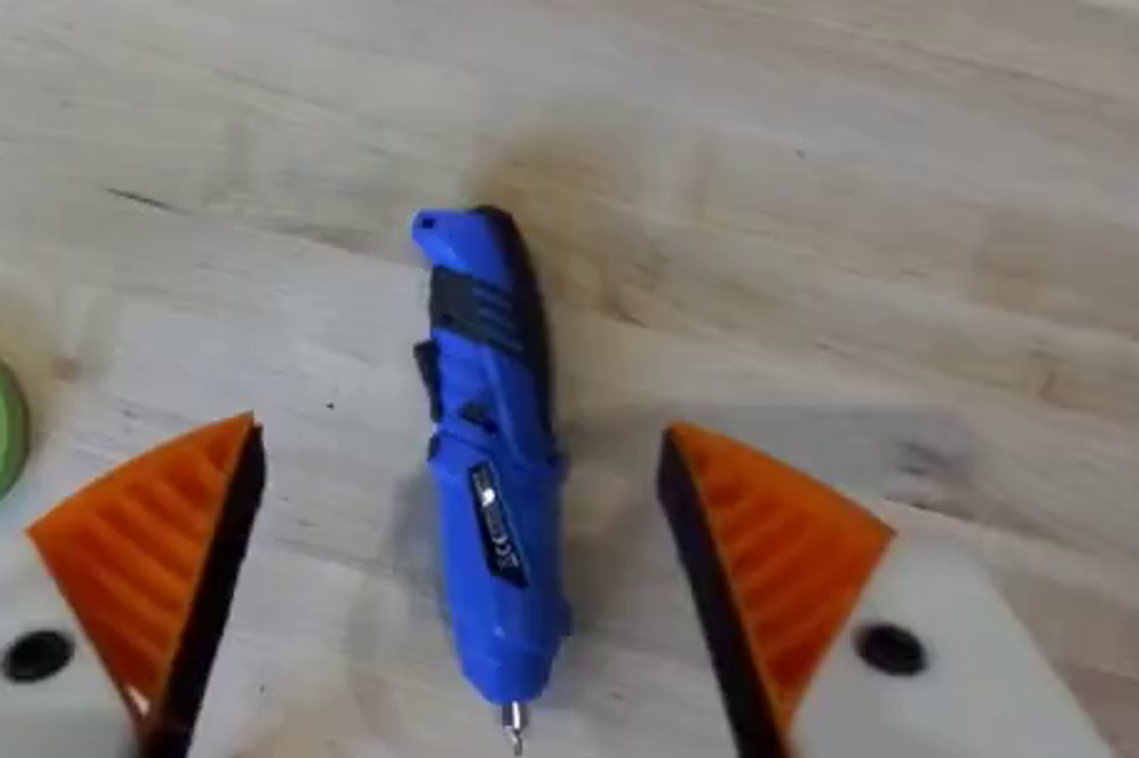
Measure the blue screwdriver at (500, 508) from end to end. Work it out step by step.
Physical size ~ 21.5 cm
Opposite edges: (466, 212), (527, 730)
Size in pixels = sqrt((527 - 466)**2 + (730 - 212)**2) = 522 px
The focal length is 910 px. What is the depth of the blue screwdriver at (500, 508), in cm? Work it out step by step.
Distance from the camera = focal length * physical size / size in pixels = 910 * 21.5 / 522 = 37.5 cm
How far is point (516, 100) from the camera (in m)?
0.408
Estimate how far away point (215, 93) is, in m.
0.419
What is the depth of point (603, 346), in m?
0.400
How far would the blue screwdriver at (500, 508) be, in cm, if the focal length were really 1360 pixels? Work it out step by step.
Distance from the camera = focal length * physical size / size in pixels = 1360 * 21.5 / 522 = 56.0 cm
